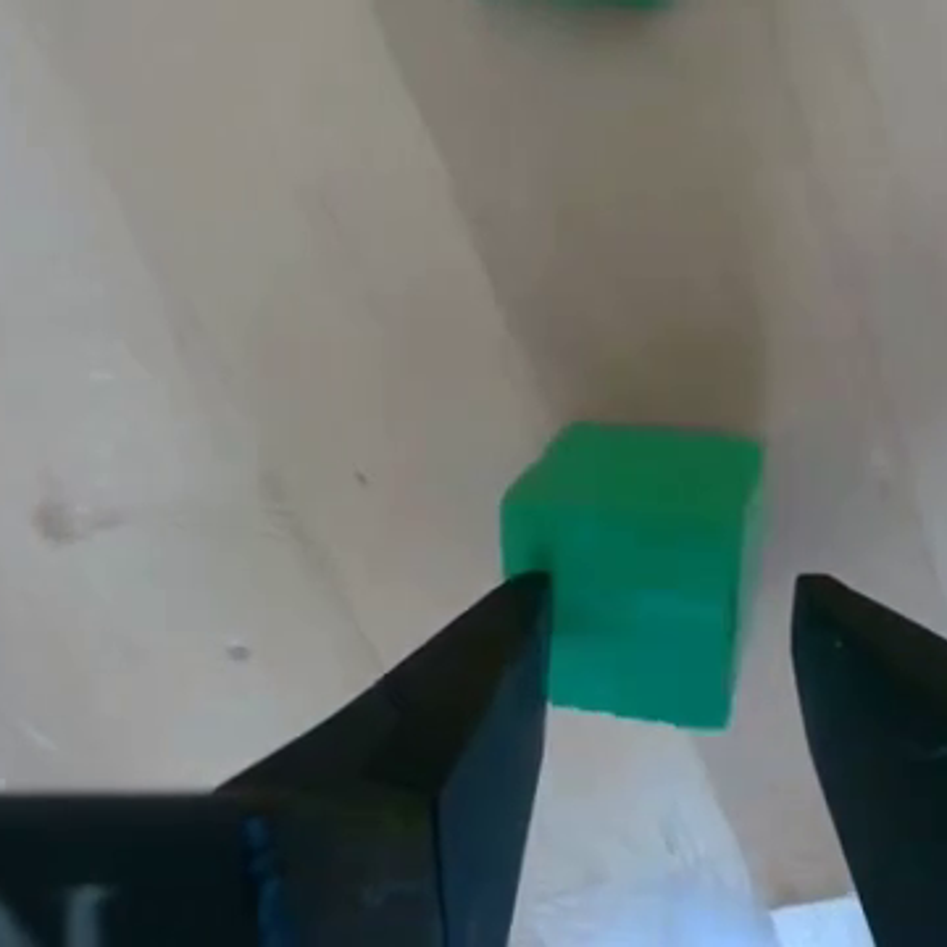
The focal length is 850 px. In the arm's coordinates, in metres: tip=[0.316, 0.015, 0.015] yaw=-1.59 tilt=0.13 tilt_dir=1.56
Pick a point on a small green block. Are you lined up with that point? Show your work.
Small green block: at (632, 564)
Going straight down, the gripper lands at: (673, 611)
Error right in the picture ≈ -0.005 m
Error up in the picture ≈ 0.007 m
Picture right, in the arm's axes = (cos(yaw), sin(yaw)) = (cos(-1.59), sin(-1.59)) = (-0.019, -1.000)
Picture up, in the arm's axes = (-sin(yaw), cos(yaw)) = (1.000, -0.019)
Move = error right × picture right + error up × picture up = -0.005 × (-0.019, -1.000) + 0.007 × (1.000, -0.019) = (0.007, 0.005) m
Goal = tip + move = (0.316, 0.015) + (0.007, 0.005) = (0.323, 0.020) m
Distance to move = √(0.007² + 0.005²) = 0.009 m
Lined up (within 0.02 m)? 0.009 < 0.02, so yes
